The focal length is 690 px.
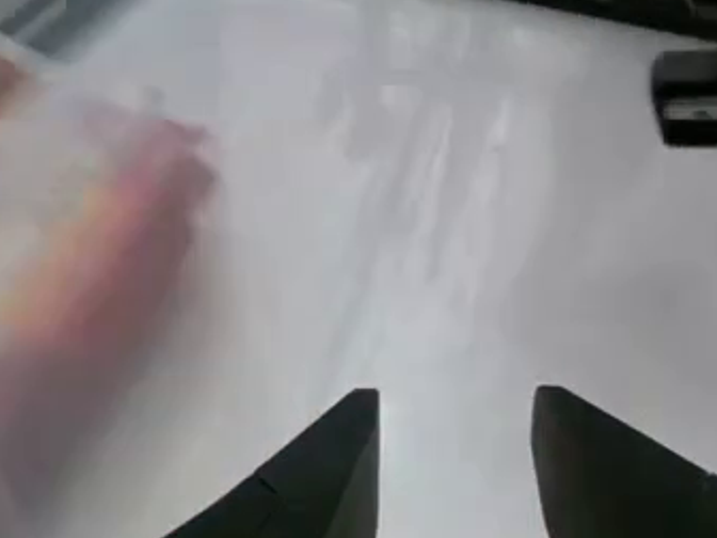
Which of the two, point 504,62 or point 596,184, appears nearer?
point 596,184

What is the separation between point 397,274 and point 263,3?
0.28 metres

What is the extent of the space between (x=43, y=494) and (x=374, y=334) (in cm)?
14.9

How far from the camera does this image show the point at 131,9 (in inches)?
19.86

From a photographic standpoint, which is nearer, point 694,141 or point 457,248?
point 694,141

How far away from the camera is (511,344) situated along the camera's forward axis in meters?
0.32

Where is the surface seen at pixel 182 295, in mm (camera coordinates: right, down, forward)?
(-80, 13, 321)

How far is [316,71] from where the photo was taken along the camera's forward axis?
0.47 m

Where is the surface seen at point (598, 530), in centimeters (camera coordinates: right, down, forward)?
(2.8, 3.0, 7.7)

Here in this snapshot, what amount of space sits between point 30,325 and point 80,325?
0.03 m

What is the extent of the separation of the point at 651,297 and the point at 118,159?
0.26 meters

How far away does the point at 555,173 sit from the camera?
16.09 inches

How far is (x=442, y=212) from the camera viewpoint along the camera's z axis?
379 mm

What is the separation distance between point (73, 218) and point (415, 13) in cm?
39.0

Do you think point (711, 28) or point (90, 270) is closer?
point (90, 270)

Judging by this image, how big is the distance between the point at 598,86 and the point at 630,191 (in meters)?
0.11

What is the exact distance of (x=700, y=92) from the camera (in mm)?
285

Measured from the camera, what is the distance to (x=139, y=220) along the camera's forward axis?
249mm

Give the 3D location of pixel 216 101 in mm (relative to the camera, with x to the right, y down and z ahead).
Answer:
(-87, -102, 436)

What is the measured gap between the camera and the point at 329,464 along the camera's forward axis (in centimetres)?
7.7

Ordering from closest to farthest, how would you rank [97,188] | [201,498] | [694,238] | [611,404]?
[97,188]
[201,498]
[611,404]
[694,238]

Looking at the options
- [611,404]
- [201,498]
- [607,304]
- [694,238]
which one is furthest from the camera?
[694,238]

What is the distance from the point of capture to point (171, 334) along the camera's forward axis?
1.025ft
